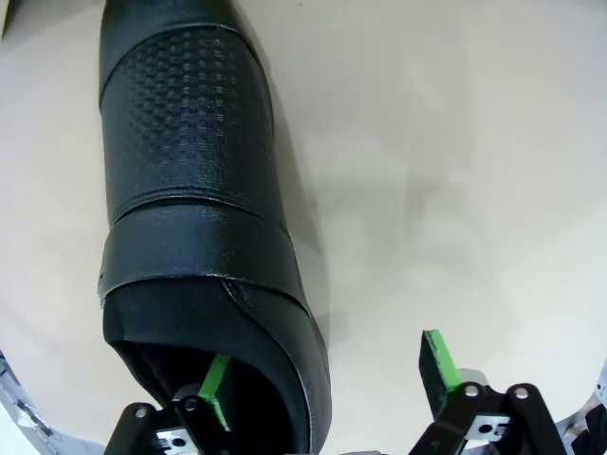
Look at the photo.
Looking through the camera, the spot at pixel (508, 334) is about 19 centimeters away.
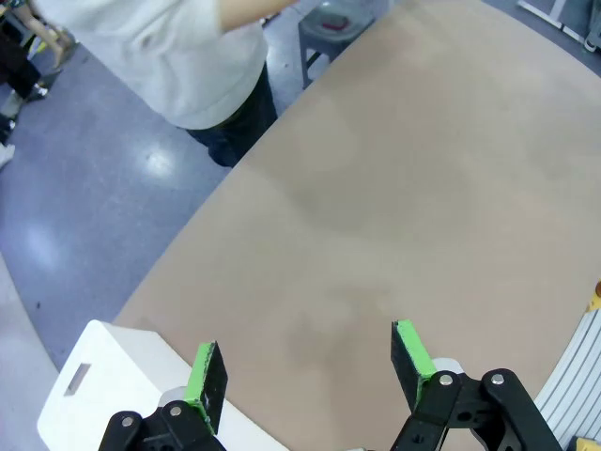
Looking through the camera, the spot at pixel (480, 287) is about 44 centimeters away.
